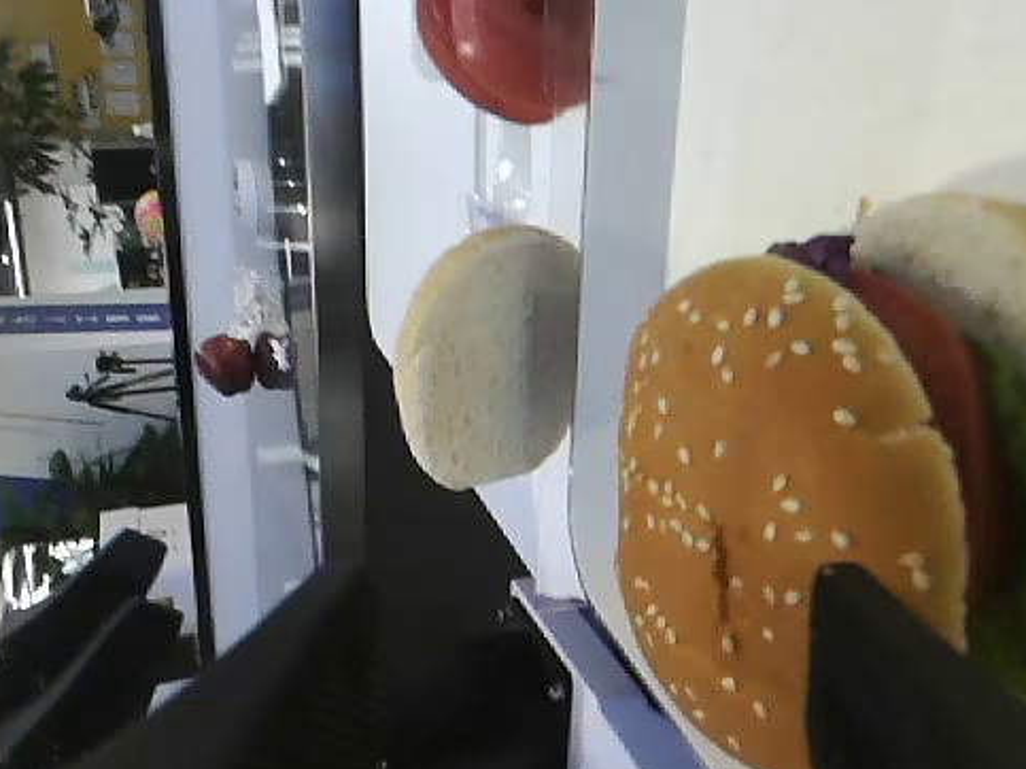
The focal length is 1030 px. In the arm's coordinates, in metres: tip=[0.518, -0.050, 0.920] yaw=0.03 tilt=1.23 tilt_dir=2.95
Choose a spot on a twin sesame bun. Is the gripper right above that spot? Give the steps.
Twin sesame bun: at (782, 453)
Where the gripper would land: (941, 589)
Offset right in the picture ≈ -0.019 m
Offset up in the picture ≈ 0.015 m
Picture right, in the arm's axes = (cos(yaw), sin(yaw)) = (cos(0.03), sin(0.03)) = (1.000, 0.030)
Picture up, in the arm's axes = (-sin(yaw), cos(yaw)) = (-0.030, 1.000)
Move = offset right × picture right + offset up × picture up = -0.019 × (1.000, 0.030) + 0.015 × (-0.030, 1.000) = (-0.019, 0.014) m
Goal = tip + move = (0.518, -0.050) + (-0.019, 0.014) = (0.499, -0.036) m
Length of the move = √((-0.019)² + 0.014²) = 0.024 m
Lined up (within 0.02 m)? 0.024 ≥ 0.02, so no
